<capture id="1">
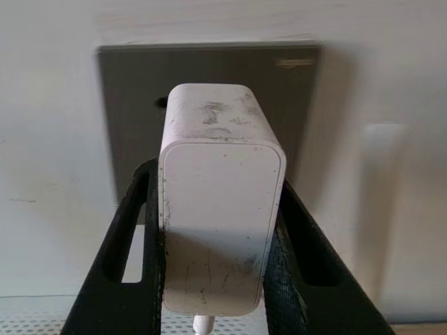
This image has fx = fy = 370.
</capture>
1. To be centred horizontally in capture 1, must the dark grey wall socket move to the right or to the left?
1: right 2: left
1
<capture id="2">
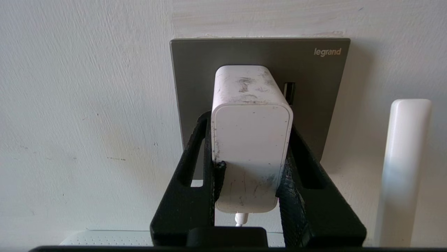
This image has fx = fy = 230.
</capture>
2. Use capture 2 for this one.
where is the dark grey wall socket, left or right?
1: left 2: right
2
